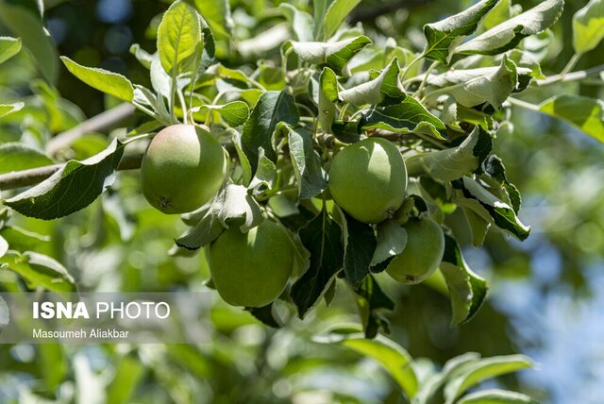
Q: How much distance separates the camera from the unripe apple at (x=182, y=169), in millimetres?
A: 682 millimetres
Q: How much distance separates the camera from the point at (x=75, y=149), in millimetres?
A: 1021 millimetres
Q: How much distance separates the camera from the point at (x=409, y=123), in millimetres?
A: 702 millimetres
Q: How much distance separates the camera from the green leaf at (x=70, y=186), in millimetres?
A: 706 millimetres
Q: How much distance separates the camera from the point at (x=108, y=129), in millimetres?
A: 1056 millimetres
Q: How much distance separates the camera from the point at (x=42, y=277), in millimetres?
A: 826 millimetres
